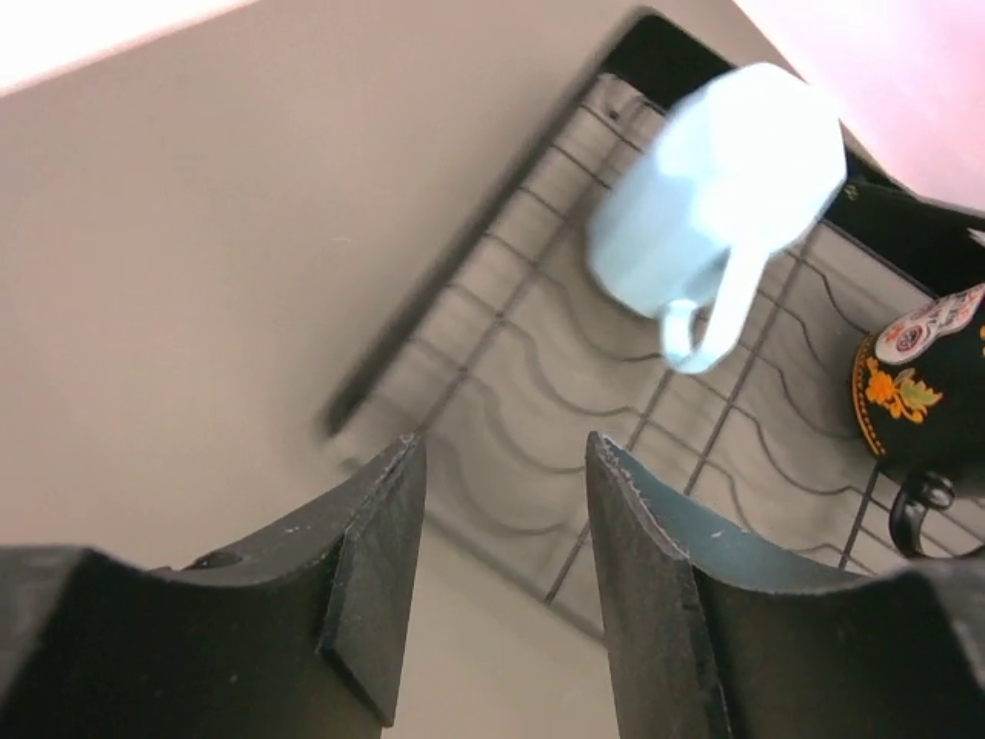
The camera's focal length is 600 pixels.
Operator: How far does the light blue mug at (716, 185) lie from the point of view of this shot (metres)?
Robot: 0.235 m
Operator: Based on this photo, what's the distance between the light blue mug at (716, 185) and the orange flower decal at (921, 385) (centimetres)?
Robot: 15.6 cm
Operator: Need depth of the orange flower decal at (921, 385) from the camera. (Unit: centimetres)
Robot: 29.1 cm
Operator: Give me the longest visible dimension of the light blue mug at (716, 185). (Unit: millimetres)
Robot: 124 mm
